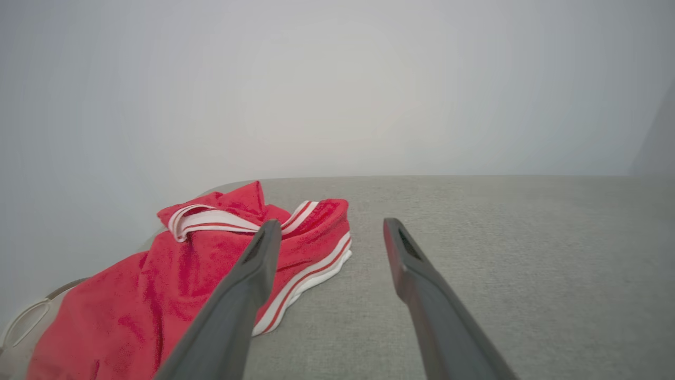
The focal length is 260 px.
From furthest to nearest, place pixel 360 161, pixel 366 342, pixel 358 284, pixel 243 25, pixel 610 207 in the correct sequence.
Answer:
pixel 360 161 → pixel 243 25 → pixel 610 207 → pixel 358 284 → pixel 366 342

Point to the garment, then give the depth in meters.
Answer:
[131, 305], 0.222 meters

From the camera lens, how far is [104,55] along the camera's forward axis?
0.537 meters

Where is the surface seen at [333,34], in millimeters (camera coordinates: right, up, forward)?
(-12, 333, 511)

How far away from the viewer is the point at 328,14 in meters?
0.491

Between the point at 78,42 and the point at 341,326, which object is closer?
the point at 341,326

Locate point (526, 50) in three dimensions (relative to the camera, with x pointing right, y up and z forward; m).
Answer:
(0.385, 0.309, 0.514)

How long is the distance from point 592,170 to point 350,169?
615 millimetres

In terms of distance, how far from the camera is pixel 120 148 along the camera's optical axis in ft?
2.138

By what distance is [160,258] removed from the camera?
0.259 metres

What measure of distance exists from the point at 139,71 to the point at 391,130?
1.919 ft

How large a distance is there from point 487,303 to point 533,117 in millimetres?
552

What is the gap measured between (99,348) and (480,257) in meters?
0.345

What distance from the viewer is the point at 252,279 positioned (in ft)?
0.250

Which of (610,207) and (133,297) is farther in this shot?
(610,207)

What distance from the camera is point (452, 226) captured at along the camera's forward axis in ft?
1.051

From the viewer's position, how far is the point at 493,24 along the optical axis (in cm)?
49.4

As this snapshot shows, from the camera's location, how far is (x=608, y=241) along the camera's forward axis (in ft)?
0.913
